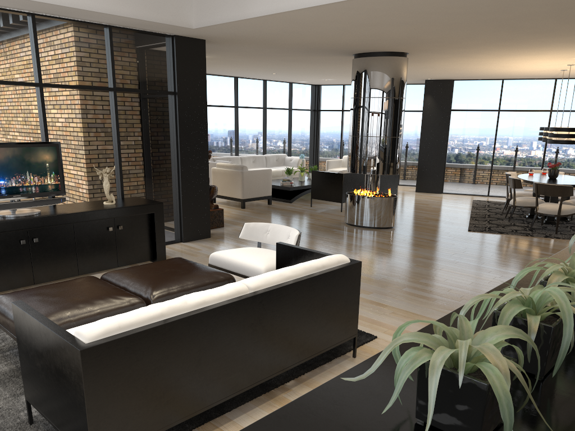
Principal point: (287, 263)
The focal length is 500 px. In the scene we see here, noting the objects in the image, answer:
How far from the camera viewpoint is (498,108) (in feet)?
38.2

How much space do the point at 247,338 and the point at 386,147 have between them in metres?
5.81

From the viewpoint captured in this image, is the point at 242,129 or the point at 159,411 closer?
the point at 159,411

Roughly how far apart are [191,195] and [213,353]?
4707mm

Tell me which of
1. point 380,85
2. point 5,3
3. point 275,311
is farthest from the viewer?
point 380,85

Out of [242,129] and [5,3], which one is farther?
[242,129]

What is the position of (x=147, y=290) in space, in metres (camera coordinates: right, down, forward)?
(-1.05, 0.21, 3.73)

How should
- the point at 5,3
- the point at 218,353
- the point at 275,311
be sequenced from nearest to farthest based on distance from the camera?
1. the point at 218,353
2. the point at 275,311
3. the point at 5,3

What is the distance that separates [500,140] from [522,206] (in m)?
3.77

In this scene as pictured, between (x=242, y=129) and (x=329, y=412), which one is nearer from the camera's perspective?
(x=329, y=412)

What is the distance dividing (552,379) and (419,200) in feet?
34.9

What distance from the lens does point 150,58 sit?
20.6 feet

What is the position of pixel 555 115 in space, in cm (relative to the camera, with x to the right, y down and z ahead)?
(612, -337, 1131)

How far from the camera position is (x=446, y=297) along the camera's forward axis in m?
5.02

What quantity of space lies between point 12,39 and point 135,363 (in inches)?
178

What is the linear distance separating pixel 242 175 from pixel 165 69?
347cm

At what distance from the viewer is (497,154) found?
11962mm

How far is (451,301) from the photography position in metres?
4.92

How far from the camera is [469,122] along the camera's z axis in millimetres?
12019

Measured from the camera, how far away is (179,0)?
5.69m

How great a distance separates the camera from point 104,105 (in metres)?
5.96

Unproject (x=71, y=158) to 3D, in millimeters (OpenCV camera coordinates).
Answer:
(-2532, -1223, 5799)

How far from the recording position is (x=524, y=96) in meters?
11.5
